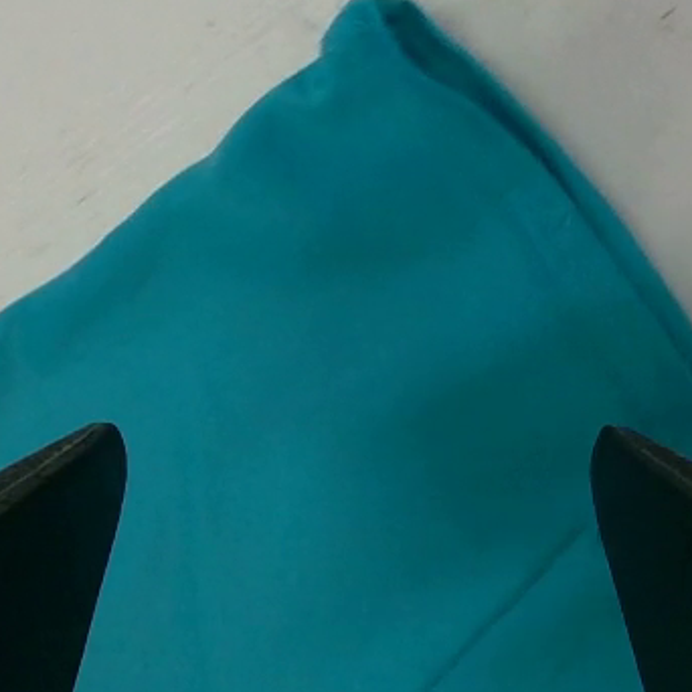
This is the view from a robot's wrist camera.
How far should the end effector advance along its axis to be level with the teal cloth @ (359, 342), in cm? 5.8 centimeters.
